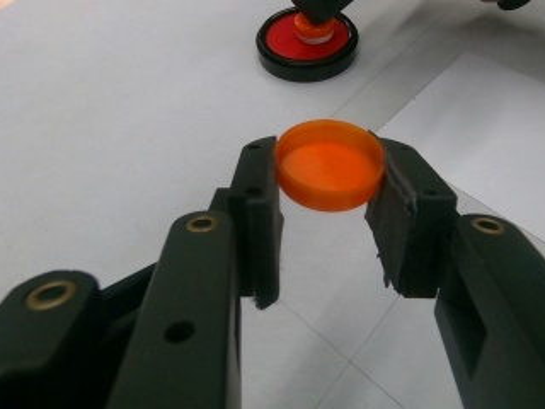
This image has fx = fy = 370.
Along the viewing direction, how far away is the point at (506, 120)? Reply in plain English.
=> The range from the camera to the point at (506, 120) is 206 mm.
how much deeper in the frame is the point at (445, 86) than the point at (48, 253)
Reply in plain English.
=> The depth offset of the point at (445, 86) relative to the point at (48, 253) is 36 mm.
Need to know if the point at (57, 178) is further from the camera than the point at (460, 290).
=> yep
distance camera the point at (33, 87)
Reply in plain English.
=> From where the picture was taken, the point at (33, 87) is about 264 mm away.
Find the distance between the point at (53, 169) and the camera. Reply in plain English.
=> The point at (53, 169) lies at roughly 221 mm from the camera.
